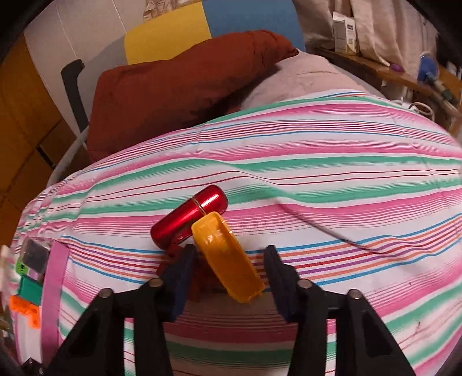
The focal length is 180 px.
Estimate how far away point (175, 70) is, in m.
0.259
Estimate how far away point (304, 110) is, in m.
0.218
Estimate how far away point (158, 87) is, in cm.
26.7
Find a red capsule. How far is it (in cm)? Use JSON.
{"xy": [187, 217], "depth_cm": 13.3}
